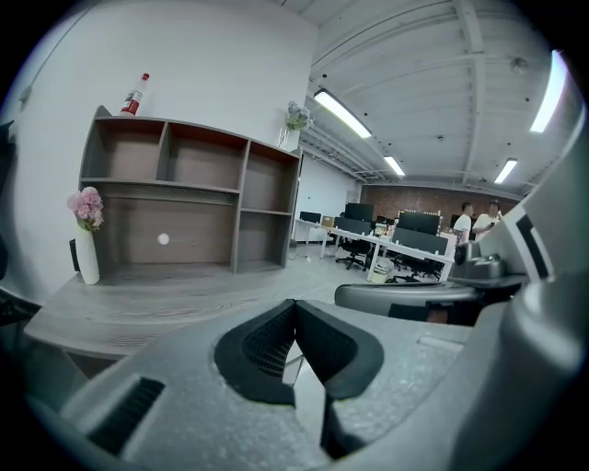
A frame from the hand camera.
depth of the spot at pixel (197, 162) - 0.48 m
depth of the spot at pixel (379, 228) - 2.26 m
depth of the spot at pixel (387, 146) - 2.68 m
